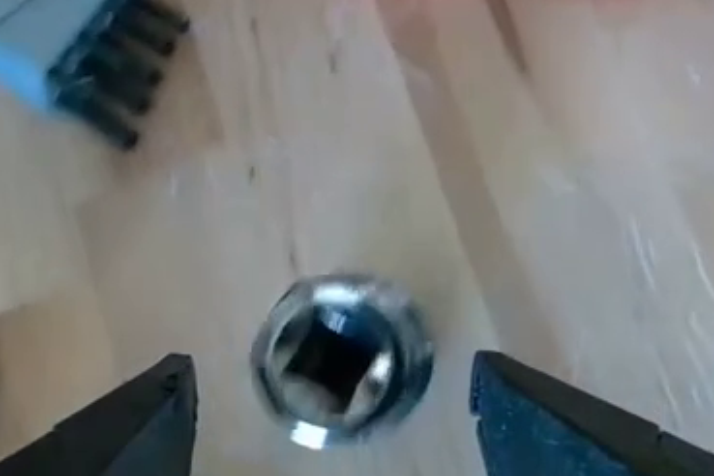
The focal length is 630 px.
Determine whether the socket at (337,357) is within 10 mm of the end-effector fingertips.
No.
